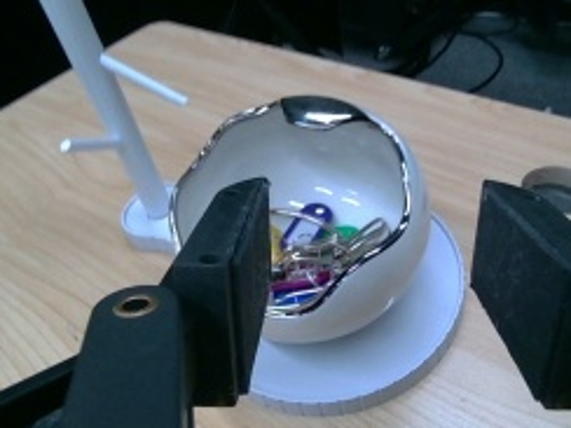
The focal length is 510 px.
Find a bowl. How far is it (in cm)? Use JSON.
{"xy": [333, 160], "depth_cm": 31.5}
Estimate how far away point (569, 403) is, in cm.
8.0
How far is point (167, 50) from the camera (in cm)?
60.3
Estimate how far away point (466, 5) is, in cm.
188.4
